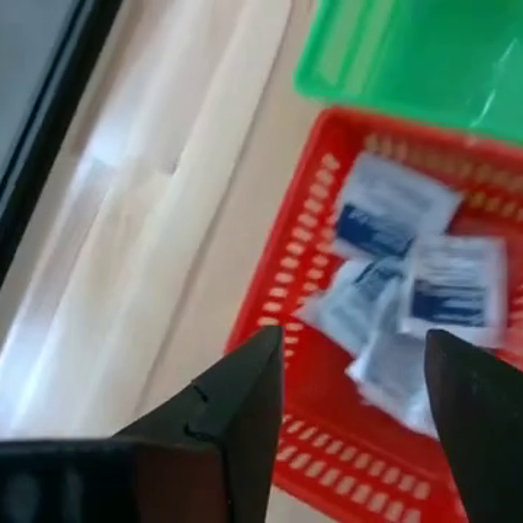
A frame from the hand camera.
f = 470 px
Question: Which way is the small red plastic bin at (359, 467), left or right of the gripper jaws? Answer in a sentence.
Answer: To bring the tool in line with the small red plastic bin at (359, 467), nudge it right.

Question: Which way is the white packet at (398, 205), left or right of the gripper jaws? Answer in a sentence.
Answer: To bring the tool in line with the white packet at (398, 205), nudge it right.

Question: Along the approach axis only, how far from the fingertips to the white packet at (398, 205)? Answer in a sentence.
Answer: The gripper's remaining advance to be level with the white packet at (398, 205) is 11.9 cm.

